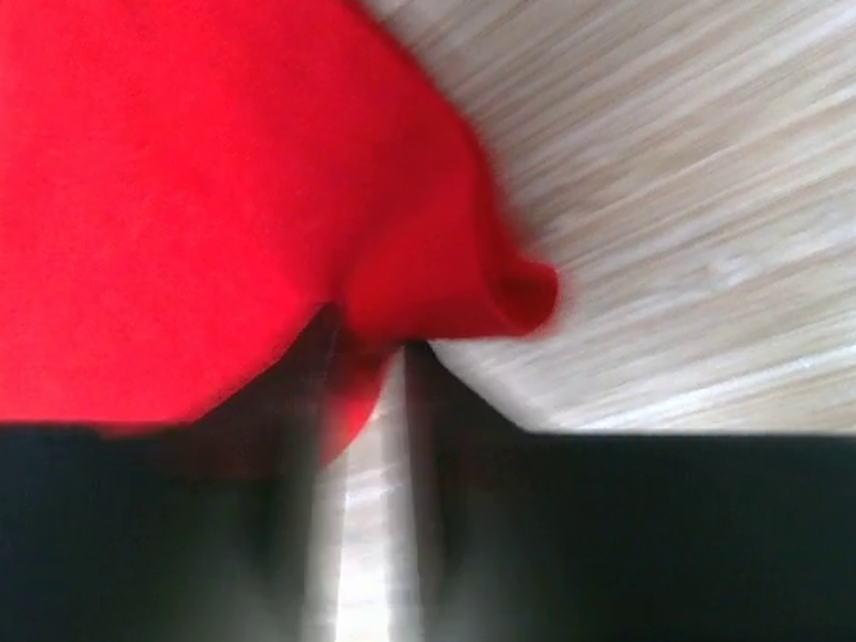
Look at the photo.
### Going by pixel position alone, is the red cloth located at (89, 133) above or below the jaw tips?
above

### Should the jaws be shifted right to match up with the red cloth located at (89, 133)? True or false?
false

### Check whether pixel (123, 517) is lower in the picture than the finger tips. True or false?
true

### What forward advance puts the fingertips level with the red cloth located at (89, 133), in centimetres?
3.0 centimetres

